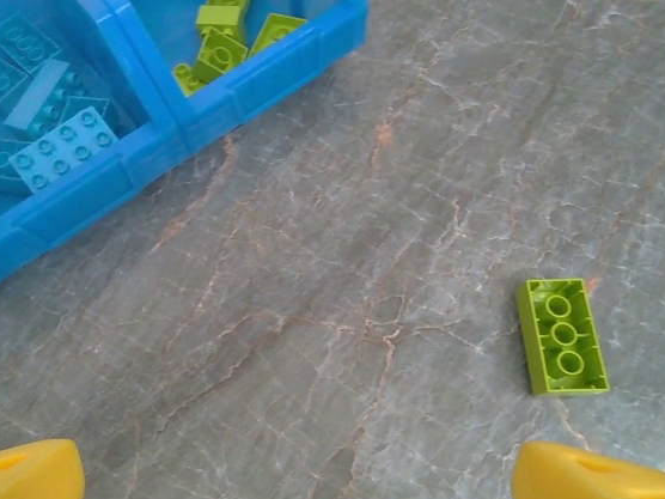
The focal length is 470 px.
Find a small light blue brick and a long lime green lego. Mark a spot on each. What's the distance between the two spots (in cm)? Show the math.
Small light blue brick: pixel (84, 137), depth ≈ 30.3 cm
Long lime green lego: pixel (565, 361), depth ≈ 26.0 cm
Gap in the image plane ≈ 31.8 cm
Depth gap = 30.3 - 26.0 = 4.3 cm
Total distance = √(gap in the image plane² + depth gap²) = √(31.8² + 4.3²) = 32.1 cm
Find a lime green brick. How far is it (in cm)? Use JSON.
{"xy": [278, 24], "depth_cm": 36.6}
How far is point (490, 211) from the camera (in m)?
0.311
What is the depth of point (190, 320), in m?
0.300
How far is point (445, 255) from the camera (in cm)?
30.2
